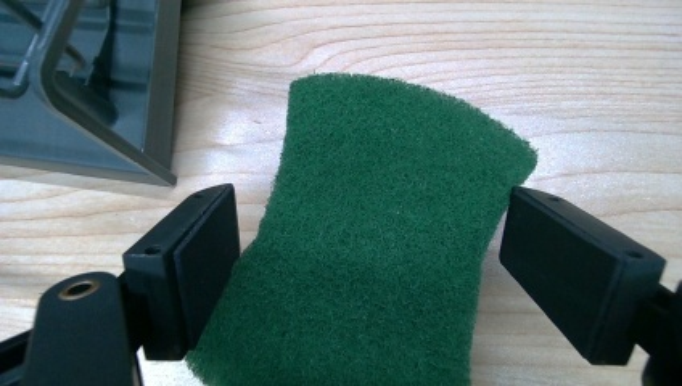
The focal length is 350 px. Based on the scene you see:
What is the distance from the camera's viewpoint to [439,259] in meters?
0.090

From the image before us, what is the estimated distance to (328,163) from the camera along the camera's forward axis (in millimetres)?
98

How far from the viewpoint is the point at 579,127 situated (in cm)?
12.8

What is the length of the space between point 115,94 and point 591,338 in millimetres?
143

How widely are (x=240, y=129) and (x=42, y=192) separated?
79 millimetres

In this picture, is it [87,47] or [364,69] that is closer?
[87,47]

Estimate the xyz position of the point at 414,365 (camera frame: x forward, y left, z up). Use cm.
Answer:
(8.3, -1.8, -4.1)

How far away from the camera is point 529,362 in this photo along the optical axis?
0.108 metres

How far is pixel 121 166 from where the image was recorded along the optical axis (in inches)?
4.60

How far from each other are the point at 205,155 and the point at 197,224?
66 millimetres

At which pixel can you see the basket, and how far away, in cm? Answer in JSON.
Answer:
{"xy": [89, 121], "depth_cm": 8.7}

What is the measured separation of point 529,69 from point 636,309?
10.2 cm

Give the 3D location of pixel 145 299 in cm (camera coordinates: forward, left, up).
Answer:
(6.3, 3.6, -2.0)

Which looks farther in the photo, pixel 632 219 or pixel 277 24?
pixel 277 24

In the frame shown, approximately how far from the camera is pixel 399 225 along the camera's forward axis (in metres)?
0.092

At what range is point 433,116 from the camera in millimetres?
101

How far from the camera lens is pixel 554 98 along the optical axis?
13.1 centimetres

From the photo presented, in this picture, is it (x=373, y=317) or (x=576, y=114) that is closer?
(x=373, y=317)
